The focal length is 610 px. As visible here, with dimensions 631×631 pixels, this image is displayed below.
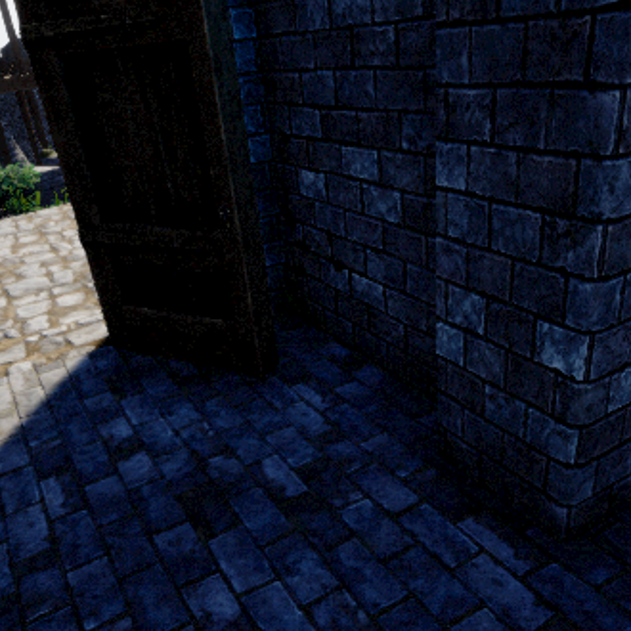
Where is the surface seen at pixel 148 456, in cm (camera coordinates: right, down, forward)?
(-90, 77, 324)

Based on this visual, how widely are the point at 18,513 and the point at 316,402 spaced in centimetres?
167

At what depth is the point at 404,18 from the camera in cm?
283

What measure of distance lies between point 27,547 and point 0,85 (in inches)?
1019

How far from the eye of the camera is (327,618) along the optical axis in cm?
218

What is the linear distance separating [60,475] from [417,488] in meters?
1.86

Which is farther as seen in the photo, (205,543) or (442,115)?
(205,543)

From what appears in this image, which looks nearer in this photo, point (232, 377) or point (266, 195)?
point (232, 377)

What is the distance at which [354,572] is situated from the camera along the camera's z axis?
2367mm

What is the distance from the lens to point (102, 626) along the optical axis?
2.24 m

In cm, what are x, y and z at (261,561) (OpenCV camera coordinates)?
(-23, 103, 247)

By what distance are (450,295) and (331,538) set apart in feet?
3.78

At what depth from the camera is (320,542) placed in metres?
2.54

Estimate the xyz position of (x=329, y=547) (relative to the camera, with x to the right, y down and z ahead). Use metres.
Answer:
(0.06, 0.99, 2.50)

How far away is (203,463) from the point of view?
313 centimetres

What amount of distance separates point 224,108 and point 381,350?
1.65 metres

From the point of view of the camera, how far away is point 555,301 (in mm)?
2108

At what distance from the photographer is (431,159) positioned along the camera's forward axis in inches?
115

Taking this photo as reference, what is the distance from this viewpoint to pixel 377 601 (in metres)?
2.23

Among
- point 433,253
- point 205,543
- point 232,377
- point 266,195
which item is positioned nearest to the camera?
point 205,543

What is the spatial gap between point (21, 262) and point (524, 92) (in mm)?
6407

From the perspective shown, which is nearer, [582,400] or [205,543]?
[582,400]

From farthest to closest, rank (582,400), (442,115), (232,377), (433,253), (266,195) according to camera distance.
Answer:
(266,195)
(232,377)
(433,253)
(442,115)
(582,400)
